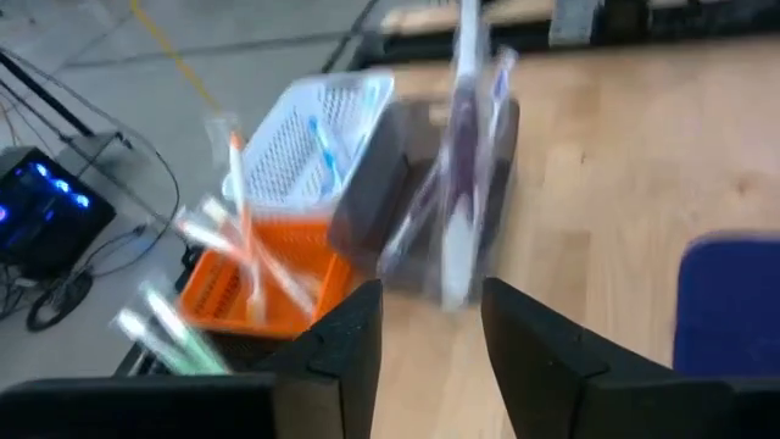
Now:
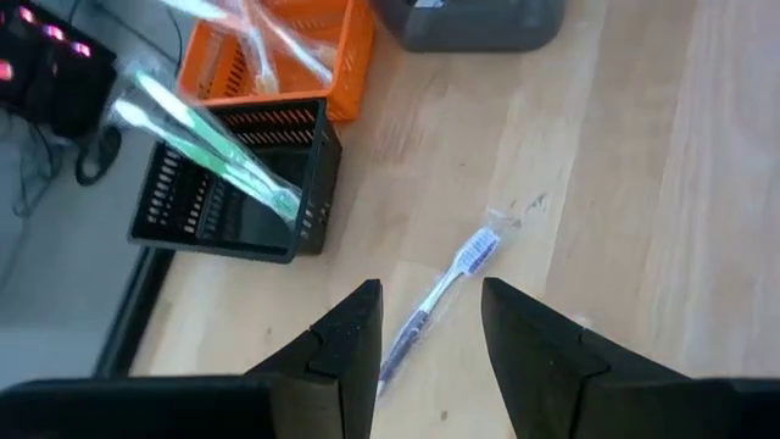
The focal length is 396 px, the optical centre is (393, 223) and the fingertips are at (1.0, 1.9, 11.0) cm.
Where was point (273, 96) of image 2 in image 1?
[260, 327]
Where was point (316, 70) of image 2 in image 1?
[299, 303]
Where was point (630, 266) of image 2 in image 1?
out of view
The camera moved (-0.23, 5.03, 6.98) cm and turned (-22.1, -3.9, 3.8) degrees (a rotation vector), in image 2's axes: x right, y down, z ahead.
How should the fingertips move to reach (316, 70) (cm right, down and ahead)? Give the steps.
In image 1: (299, 303)
Lens distortion: small
With the camera's turn undone = (299, 303) rotated by (22.1, 3.9, -3.8) degrees = (328, 153)
Disparity in y = 153 - 70 = 83 px
Pixels from centre = 153 - 223 = -70 px
Depth = (focal length * move down - pixels from centre * move ahead) / disparity = (396 * 5.03 - (-70) * 6.98) / 83 = (1991.88 - (-488.6)) / 83 = 2480.48 / 83 = 29.9 cm
Right of the camera = (x - centre x) * depth / focal length = (316 - 393) * 29.9 / 396 = -5.8 cm
Down from the camera = (y - centre y) * depth / focal length = (70 - 223) * 29.9 / 396 = -11.6 cm
Offset = (right, down, depth) - fingertips = (-5.8, -11.6, 29.9) - (1.0, 1.9, 11.0) = (-6.8, -13.5, 18.9) cm
Between the fingers? no
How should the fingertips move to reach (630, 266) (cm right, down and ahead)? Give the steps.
In image 1: out of view, so can't triangulate
Estimated depth ≈ 21.3 cm
Right of the camera ≈ 12.9 cm
Down from the camera ≈ 2.3 cm
Offset = (right, down, depth) - fingertips = (12.9, 2.3, 21.3) - (1.0, 1.9, 11.0) = (11.9, 0.4, 10.3) cm
Between the fingers? no
